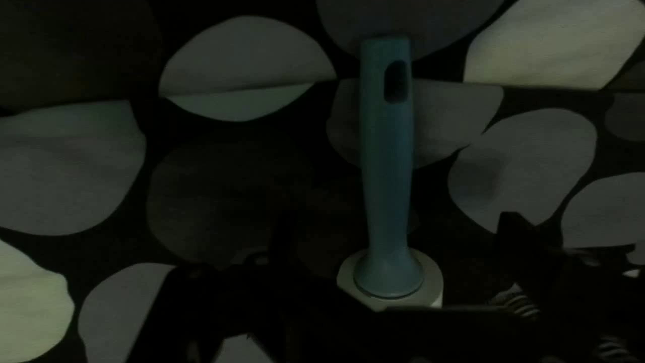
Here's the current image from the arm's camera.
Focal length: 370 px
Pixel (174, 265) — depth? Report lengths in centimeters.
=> About 19.8 centimeters.
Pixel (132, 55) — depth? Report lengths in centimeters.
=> About 15.3 centimeters.
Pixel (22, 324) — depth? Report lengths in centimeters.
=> About 20.2 centimeters.
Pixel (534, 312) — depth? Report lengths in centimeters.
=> About 25.8 centimeters.
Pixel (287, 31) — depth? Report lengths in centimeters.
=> About 15.7 centimeters.
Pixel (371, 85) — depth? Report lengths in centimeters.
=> About 16.1 centimeters.
